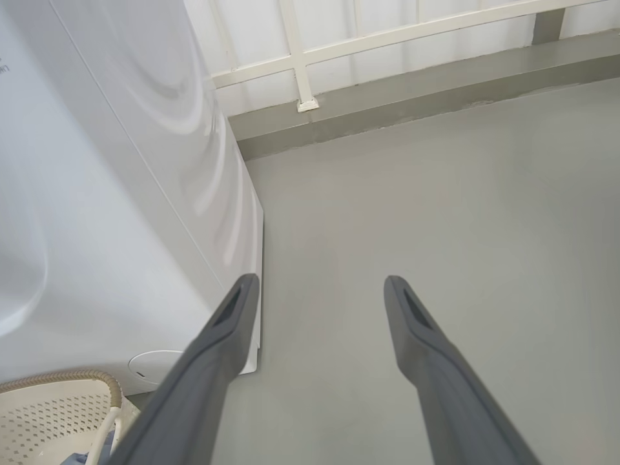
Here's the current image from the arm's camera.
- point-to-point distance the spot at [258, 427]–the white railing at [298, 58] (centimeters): 88.2
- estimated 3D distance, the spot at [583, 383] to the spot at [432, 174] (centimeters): 49.1
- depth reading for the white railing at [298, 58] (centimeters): 87.9
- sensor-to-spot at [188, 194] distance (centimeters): 35.6
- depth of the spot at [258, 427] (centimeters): 40.8
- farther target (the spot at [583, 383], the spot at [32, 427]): spot at [32, 427]
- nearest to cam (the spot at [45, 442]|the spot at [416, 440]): spot at [416, 440]
